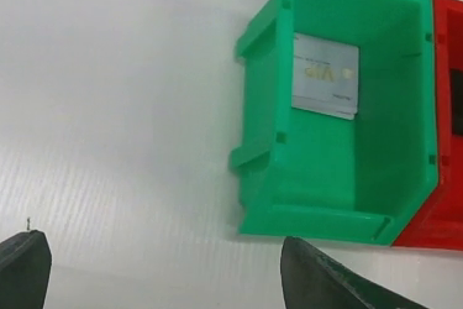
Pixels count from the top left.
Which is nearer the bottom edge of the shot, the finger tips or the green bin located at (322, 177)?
the finger tips

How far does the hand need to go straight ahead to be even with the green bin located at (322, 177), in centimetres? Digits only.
16.7

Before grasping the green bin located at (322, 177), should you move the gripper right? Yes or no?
yes

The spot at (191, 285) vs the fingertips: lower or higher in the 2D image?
lower

